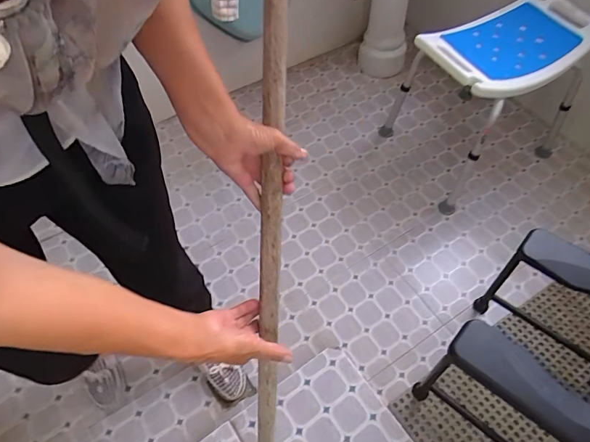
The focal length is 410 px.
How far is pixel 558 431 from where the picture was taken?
23.84 inches

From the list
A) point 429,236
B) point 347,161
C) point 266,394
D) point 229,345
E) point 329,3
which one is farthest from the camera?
point 329,3

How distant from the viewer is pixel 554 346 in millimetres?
1032

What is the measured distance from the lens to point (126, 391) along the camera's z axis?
1.046 meters

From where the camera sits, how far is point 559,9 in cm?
125.3

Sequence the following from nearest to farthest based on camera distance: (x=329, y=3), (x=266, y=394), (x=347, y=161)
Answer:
(x=266, y=394) → (x=347, y=161) → (x=329, y=3)

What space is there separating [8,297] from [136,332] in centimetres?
11.6

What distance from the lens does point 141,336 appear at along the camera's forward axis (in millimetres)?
417

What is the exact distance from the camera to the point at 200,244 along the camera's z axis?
1.304 m

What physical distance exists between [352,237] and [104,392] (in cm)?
79.8

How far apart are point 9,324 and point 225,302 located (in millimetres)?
858

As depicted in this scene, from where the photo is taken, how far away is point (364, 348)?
1.094 m

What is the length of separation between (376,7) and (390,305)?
46.74 inches

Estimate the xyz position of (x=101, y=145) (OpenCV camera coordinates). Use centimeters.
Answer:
(-21.1, -8.2, 47.2)

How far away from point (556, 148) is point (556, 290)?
639mm

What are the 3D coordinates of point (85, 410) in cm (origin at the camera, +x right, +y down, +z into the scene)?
(-51.8, 47.2, 102.7)

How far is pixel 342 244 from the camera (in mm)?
1292

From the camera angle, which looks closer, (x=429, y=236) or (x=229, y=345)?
(x=229, y=345)

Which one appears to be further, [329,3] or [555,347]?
[329,3]

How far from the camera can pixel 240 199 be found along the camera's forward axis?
1.413 metres

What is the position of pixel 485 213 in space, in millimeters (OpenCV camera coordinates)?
(671, -28, 1392)

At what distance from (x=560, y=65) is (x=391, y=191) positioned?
0.614 meters

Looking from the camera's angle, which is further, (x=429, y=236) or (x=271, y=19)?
(x=429, y=236)
